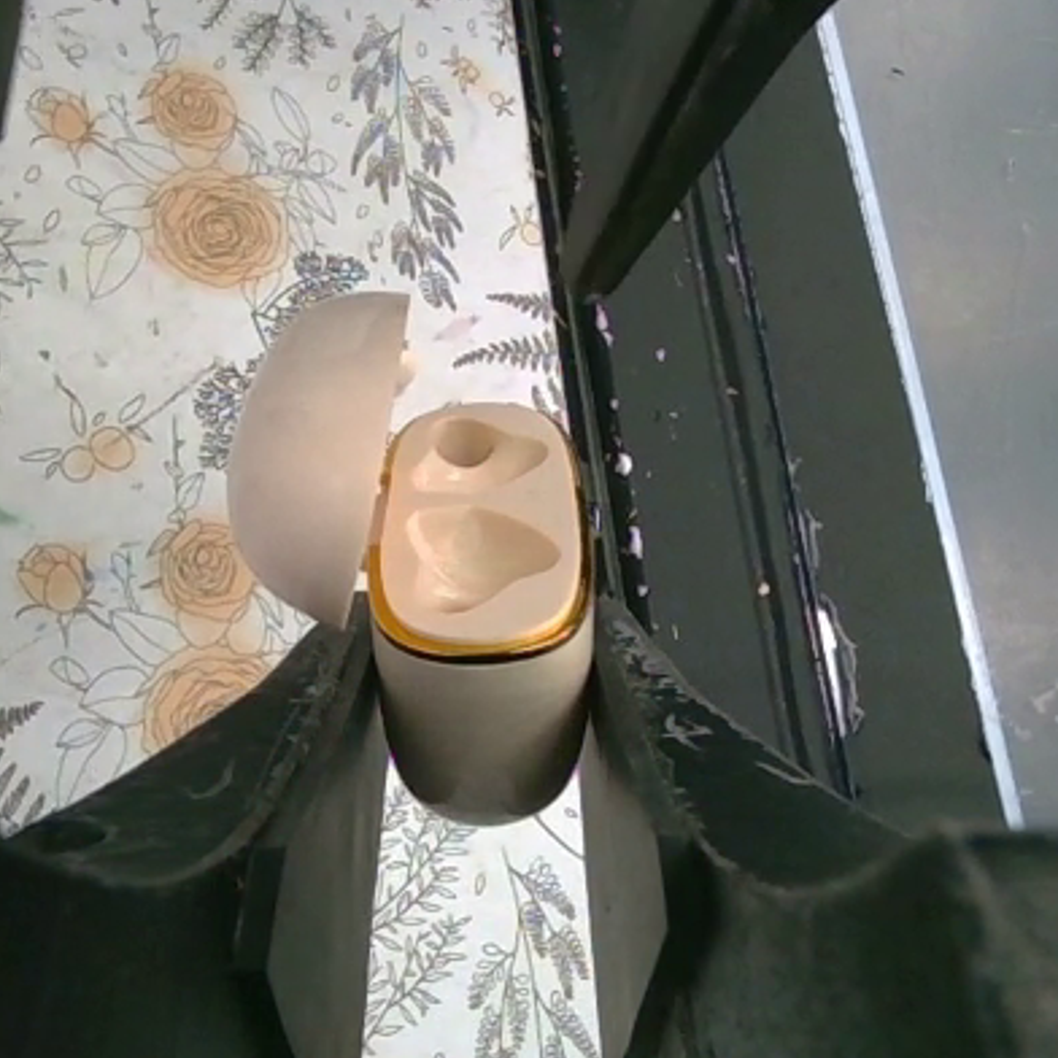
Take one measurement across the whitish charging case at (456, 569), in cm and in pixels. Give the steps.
Actual span: about 5.4 cm
Edge pixels: (284, 331), (580, 740)
Span in pixels = sqrt((580 - 284)^2 + (740 - 331)^2) = 505 px
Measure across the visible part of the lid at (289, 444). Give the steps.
Actual span: about 1.5 cm
Edge pixels: (235, 433), (381, 463)
Span in pixels = sqrt((381 - 235)^2 + (463 - 433)^2) = 149 px
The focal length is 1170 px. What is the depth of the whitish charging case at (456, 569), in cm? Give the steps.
Depth = focal length * actual span / span in pixels = 1170 * 5.4 / 505 = 12.5 cm
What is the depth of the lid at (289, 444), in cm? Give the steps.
Depth = focal length * actual span / span in pixels = 1170 * 1.5 / 149 = 11.8 cm
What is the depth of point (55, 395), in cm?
31.8
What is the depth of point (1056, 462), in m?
0.439
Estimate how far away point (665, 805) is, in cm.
8.2
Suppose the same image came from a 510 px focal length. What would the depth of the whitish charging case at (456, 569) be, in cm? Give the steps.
Depth = focal length * actual span / span in pixels = 510 * 5.4 / 505 = 5.5 cm
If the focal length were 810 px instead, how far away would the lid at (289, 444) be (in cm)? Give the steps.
Depth = focal length * actual span / span in pixels = 810 * 1.5 / 149 = 8.2 cm
